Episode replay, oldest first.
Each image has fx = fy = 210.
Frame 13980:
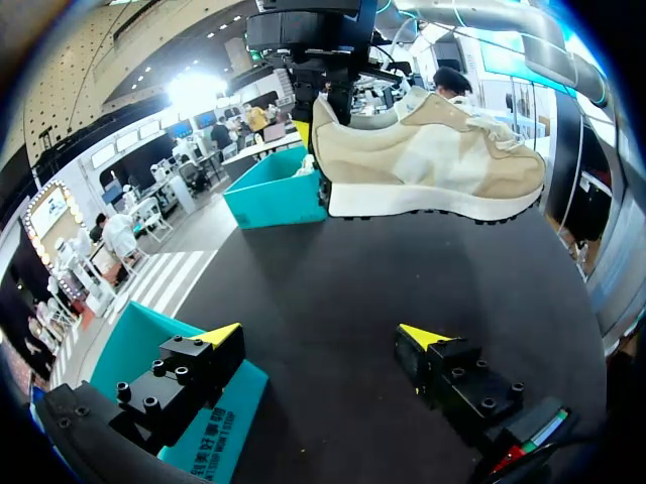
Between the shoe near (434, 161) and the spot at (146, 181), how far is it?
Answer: Best guess: 665.0 cm.
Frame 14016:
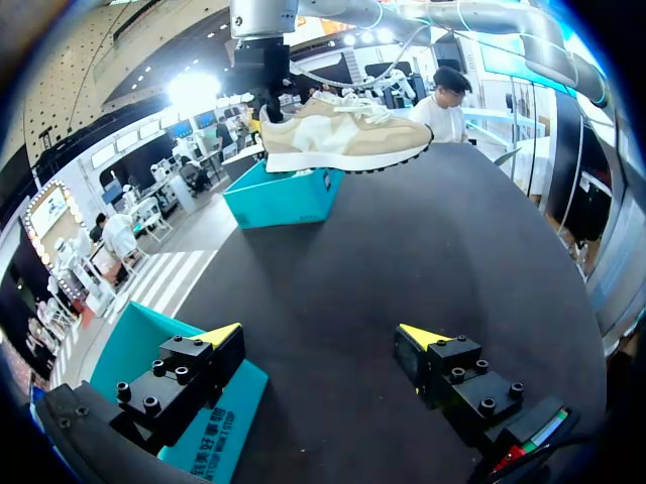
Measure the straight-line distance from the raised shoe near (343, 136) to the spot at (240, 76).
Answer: ~17.1 cm
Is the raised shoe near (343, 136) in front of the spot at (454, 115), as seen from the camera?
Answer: Yep.
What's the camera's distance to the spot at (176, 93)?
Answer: That's 398.6 cm.
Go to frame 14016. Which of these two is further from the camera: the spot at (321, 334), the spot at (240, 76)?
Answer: the spot at (321, 334)
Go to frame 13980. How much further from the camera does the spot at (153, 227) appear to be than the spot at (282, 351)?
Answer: Around 344.3 cm deeper.
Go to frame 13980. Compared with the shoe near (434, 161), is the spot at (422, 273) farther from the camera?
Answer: Yep.
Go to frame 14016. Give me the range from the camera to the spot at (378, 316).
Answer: Maybe 32.2 cm.
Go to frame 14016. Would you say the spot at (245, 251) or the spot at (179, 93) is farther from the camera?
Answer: The spot at (179, 93).
